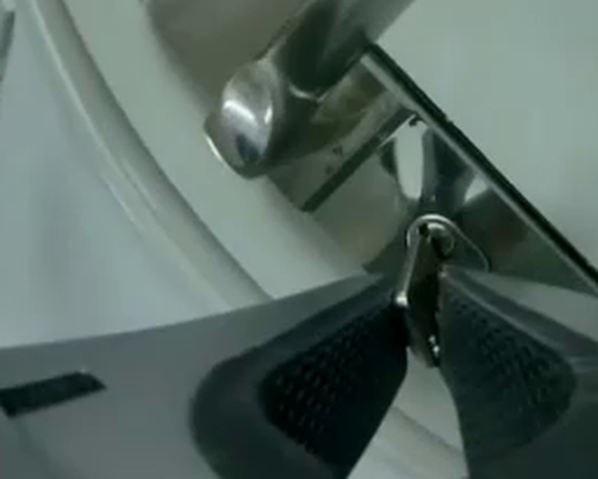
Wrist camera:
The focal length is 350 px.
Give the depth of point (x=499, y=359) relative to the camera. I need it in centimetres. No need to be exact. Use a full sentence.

Relative to the camera, point (x=499, y=359) sits at a depth of 9 centimetres.

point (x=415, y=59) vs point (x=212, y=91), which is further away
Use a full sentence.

In this photo, of point (x=415, y=59) and point (x=212, y=91), the more distant one is point (x=212, y=91).

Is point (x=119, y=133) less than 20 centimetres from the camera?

no

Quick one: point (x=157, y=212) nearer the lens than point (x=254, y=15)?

no

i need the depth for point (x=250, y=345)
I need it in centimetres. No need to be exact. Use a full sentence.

In camera coordinates, point (x=250, y=345) has a depth of 8 centimetres.

